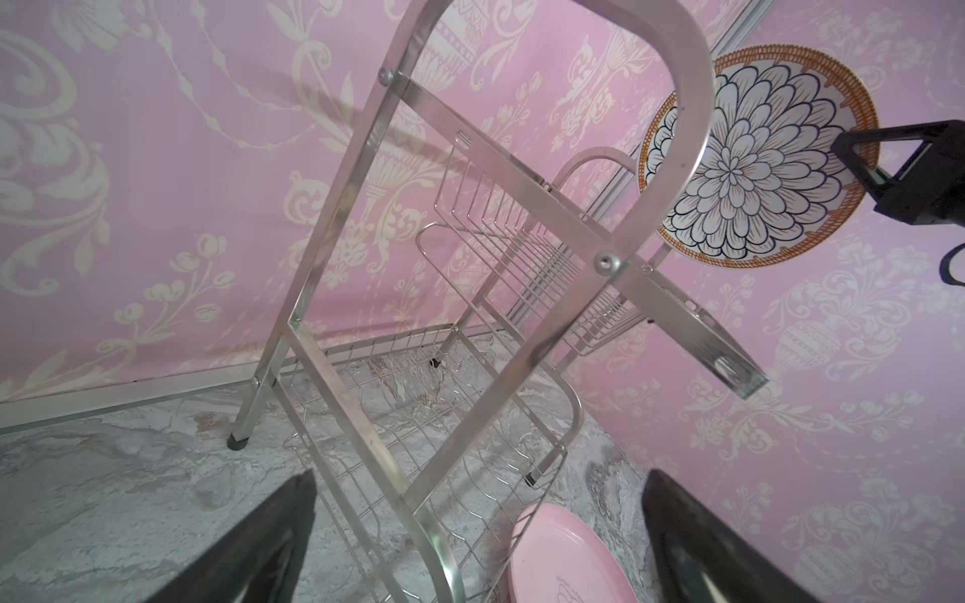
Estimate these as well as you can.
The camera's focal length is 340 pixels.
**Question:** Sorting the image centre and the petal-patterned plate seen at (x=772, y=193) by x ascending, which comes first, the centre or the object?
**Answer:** the centre

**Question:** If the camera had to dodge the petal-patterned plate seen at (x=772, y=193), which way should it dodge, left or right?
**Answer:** left

